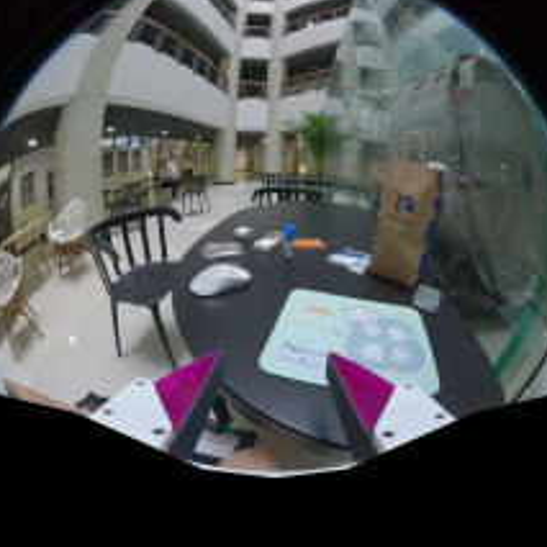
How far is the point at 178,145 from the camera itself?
6062mm

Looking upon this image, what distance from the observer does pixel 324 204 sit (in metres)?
1.40

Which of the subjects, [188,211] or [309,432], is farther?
[188,211]

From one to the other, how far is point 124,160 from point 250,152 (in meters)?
4.88

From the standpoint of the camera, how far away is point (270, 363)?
0.27 m

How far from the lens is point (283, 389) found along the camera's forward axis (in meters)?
0.24

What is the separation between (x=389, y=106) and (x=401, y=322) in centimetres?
229.7

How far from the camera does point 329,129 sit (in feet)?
11.57

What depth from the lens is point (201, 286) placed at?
41.0 centimetres

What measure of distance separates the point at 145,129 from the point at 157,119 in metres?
0.75

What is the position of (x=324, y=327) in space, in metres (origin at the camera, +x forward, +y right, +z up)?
(0.341, 0.081, -0.085)

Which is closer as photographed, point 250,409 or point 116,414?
point 116,414

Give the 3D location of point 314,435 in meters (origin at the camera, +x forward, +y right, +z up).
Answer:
(0.181, 0.041, -0.164)

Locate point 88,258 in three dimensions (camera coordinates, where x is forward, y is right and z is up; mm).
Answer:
(2459, -2744, 230)

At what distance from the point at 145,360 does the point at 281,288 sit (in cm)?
114.5

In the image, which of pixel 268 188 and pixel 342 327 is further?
pixel 268 188

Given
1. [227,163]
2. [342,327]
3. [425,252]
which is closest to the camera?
[342,327]

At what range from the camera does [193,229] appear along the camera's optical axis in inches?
130.69

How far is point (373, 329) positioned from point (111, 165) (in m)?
5.94

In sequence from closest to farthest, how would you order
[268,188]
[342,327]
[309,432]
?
1. [309,432]
2. [342,327]
3. [268,188]

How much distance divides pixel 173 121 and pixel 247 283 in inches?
247.48

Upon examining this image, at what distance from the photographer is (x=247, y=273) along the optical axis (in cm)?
45.6

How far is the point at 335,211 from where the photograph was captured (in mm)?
1191
